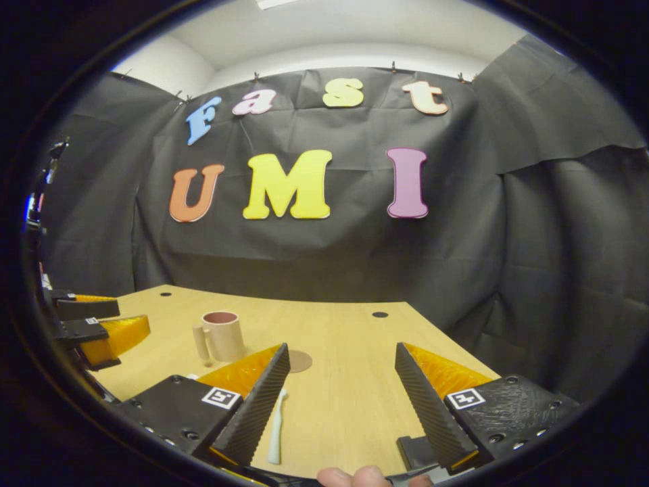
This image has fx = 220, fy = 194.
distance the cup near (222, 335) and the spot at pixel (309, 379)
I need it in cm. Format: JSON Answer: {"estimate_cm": 17.0}
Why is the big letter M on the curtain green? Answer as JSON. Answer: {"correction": "The big letter M is yellow, not green."}
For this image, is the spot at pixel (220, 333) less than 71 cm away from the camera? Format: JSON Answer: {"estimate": true}
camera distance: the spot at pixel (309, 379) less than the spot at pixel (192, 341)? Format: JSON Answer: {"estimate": true}
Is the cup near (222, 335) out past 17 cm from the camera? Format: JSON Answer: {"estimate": true}
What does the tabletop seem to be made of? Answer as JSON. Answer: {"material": "wood"}
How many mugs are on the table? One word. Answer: One
